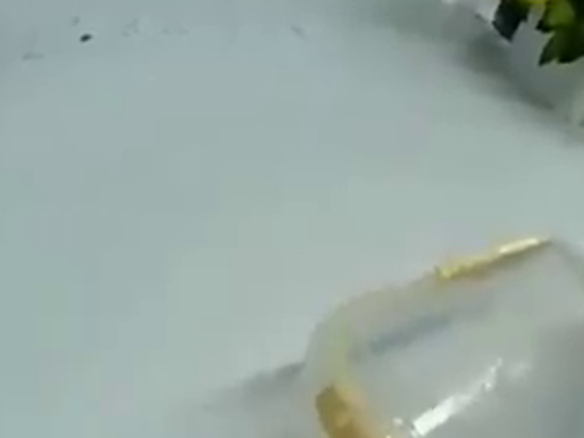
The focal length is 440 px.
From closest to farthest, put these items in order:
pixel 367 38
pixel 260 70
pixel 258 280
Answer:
pixel 258 280 < pixel 260 70 < pixel 367 38

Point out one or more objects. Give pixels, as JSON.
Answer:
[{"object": "clear plastic food container", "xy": [482, 385]}]

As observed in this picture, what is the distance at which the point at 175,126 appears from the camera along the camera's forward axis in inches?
10.85

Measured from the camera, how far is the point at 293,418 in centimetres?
17.8

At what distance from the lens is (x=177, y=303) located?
19.9 centimetres

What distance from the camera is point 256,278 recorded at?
0.22m

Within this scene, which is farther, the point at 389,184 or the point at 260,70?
the point at 260,70

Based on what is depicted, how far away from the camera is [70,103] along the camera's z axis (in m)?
0.26

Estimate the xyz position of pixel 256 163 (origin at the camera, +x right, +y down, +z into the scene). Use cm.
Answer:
(-2.4, -3.5, 27.5)

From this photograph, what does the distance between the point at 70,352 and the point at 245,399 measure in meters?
0.08

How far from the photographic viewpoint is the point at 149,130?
26.7cm

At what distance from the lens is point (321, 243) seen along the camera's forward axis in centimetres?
24.8

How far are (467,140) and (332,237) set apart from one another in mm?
210

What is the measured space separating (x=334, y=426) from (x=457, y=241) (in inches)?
7.92

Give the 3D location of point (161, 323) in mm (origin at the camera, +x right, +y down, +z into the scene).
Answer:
(-62, 45, 191)

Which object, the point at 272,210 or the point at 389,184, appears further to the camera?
the point at 389,184

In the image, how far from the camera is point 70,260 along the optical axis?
7.75 inches

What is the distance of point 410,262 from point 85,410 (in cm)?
20.0
